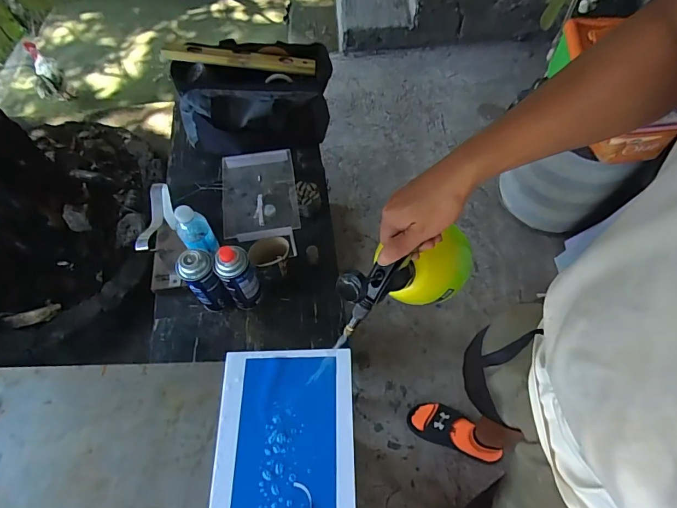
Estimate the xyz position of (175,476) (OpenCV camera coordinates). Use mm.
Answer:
(-231, 316, 586)

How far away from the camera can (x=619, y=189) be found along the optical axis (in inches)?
52.53

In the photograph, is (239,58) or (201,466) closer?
(201,466)

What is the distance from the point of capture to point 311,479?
57.9cm

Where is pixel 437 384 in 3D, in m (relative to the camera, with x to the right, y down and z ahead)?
(0.323, 0.426, 1.354)

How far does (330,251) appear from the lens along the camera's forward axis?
3.149 ft

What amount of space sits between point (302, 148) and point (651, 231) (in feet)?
2.979

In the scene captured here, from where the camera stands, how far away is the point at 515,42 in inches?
84.29

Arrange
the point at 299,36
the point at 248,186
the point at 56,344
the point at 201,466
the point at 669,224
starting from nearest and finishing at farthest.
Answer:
the point at 669,224
the point at 201,466
the point at 248,186
the point at 56,344
the point at 299,36

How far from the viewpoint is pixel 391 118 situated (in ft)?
6.418

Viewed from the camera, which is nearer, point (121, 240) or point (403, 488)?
point (403, 488)

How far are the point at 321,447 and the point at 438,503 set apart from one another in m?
0.798

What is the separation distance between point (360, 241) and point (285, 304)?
784mm

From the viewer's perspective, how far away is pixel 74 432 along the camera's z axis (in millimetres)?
616

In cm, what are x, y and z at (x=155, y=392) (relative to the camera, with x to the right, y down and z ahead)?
(-28.6, 21.7, 64.5)

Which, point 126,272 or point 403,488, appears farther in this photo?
point 126,272

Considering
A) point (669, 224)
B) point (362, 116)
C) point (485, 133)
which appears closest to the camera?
point (669, 224)

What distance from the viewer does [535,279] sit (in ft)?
4.952

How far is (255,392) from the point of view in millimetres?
635

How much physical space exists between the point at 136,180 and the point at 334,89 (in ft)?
3.436

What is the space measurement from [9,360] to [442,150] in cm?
179.4

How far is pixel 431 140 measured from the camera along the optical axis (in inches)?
72.70

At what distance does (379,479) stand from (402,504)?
0.302 ft
